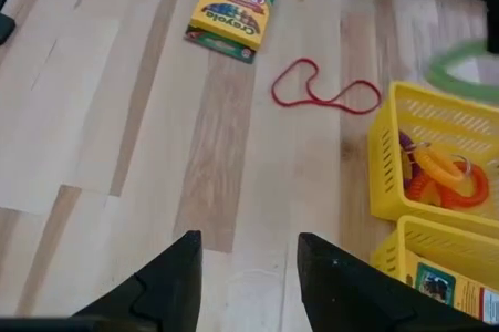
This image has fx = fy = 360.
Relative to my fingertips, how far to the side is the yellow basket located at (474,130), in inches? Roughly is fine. 9 inches right
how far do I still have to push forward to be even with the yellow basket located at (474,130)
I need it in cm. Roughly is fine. approximately 23 centimeters
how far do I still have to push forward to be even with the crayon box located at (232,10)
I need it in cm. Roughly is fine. approximately 30 centimeters
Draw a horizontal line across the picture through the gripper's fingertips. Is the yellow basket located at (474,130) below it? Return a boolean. false
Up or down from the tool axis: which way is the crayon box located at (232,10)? up
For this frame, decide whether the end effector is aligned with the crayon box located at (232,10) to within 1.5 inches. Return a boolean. false
